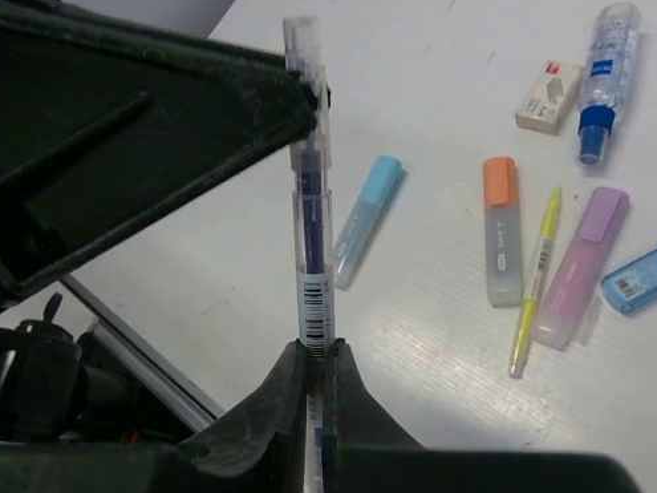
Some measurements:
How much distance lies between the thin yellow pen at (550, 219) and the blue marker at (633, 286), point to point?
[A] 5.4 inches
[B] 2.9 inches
[B] 2.9 inches

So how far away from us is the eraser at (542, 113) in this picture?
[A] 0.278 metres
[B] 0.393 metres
[B] 0.393 metres

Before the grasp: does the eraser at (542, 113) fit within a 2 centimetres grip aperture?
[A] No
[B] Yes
[A] No

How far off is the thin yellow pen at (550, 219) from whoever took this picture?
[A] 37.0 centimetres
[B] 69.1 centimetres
[A] 37.0 centimetres

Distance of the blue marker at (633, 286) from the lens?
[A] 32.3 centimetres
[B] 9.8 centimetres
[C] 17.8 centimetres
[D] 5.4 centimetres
[A] 32.3 centimetres

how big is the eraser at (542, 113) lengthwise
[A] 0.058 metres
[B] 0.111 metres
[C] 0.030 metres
[A] 0.058 metres

